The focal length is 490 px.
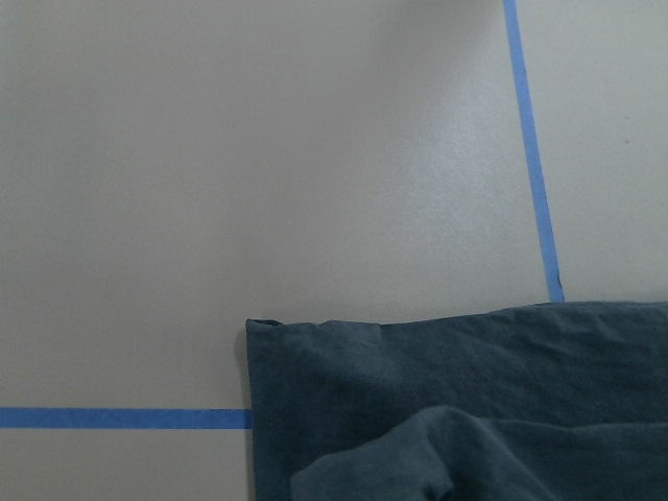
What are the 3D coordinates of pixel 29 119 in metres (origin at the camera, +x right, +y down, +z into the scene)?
(-0.188, -0.083, 0.299)

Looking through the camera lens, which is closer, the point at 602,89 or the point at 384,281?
the point at 384,281

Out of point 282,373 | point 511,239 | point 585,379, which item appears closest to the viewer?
point 282,373

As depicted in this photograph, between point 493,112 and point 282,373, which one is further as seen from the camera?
point 493,112

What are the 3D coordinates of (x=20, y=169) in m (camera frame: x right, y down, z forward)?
(-0.187, -0.050, 0.288)

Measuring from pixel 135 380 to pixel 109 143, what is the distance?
0.15 meters

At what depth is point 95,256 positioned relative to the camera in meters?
0.28

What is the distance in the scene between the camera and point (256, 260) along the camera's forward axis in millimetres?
287

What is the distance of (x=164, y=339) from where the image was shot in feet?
0.88

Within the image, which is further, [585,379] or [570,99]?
[570,99]

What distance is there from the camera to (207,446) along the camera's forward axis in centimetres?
25.2

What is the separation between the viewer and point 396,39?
35.1 cm

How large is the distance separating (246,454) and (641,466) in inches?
8.35

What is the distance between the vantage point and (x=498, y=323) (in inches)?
11.20

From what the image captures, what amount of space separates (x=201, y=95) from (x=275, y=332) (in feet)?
0.54

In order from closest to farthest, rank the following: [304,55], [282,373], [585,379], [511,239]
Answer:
[282,373], [585,379], [511,239], [304,55]

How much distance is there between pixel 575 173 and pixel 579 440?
174 millimetres

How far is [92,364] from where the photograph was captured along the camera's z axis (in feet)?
0.85

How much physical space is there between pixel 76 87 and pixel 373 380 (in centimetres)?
26.0

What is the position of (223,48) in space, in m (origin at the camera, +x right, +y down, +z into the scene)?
(-0.076, -0.140, 0.332)

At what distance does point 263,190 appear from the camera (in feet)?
0.99

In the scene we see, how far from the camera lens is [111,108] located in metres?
0.31

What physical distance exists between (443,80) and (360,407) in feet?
0.76
